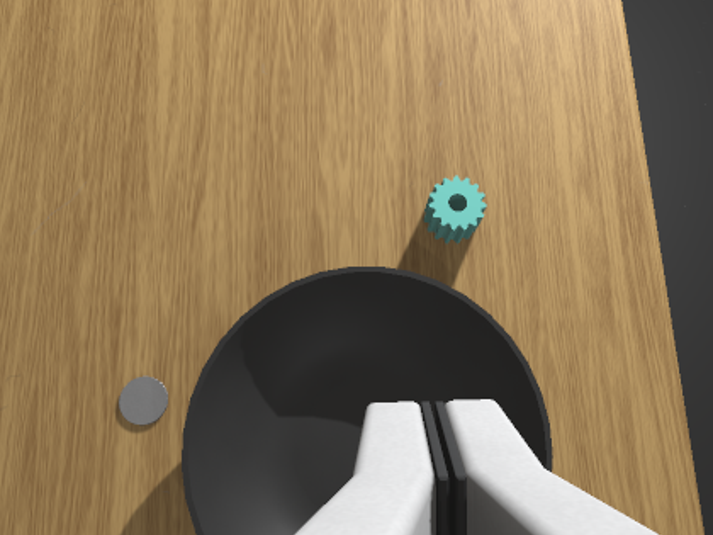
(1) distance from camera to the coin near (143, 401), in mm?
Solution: 387 mm
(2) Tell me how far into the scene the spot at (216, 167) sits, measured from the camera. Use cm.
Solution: 42.7 cm
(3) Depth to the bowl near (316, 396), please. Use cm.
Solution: 38.9 cm
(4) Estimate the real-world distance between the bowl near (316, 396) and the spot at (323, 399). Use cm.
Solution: 0.4 cm
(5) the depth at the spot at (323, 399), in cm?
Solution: 38.8 cm
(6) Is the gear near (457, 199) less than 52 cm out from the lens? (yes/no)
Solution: Yes
